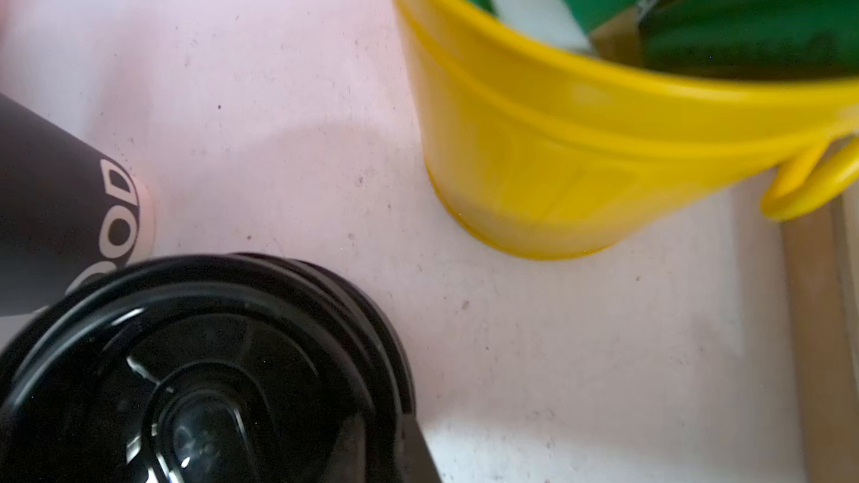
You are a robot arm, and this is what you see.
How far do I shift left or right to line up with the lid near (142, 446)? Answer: Roughly 62 mm left for the lid near (142, 446).
